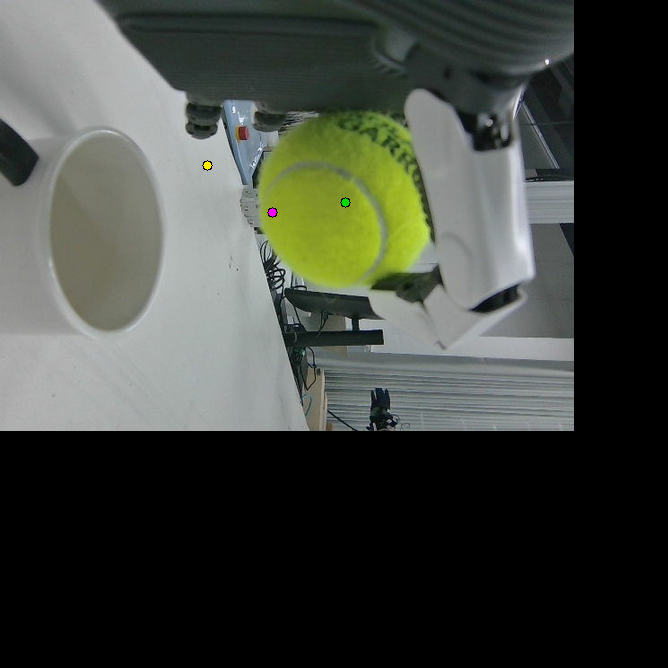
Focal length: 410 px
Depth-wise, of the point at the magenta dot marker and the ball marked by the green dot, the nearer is the ball marked by the green dot.
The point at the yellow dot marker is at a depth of 561 mm.
